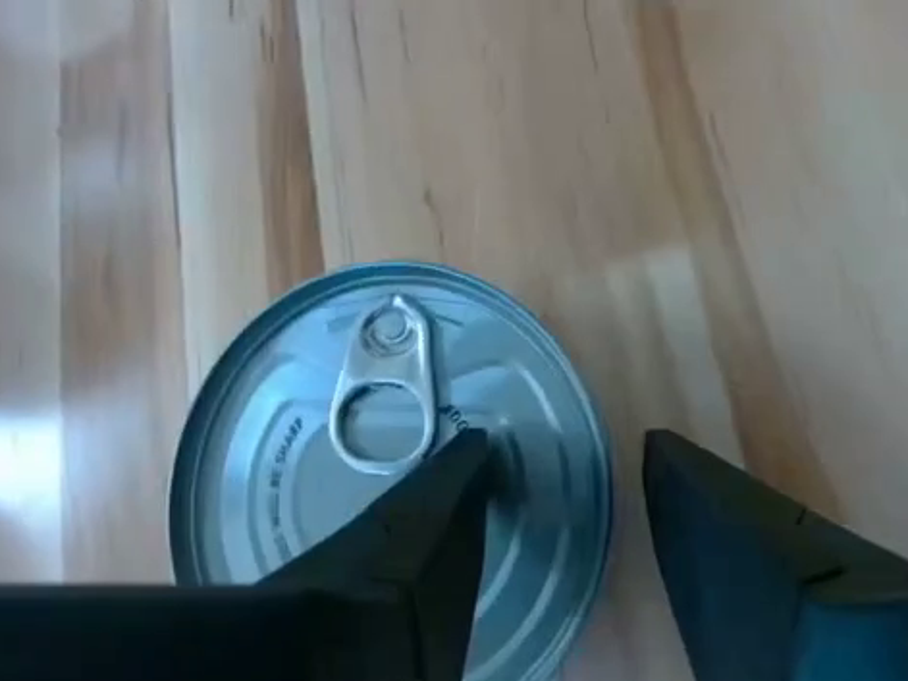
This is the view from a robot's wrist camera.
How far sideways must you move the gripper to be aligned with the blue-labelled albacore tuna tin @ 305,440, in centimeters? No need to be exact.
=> Close to 5 cm left.
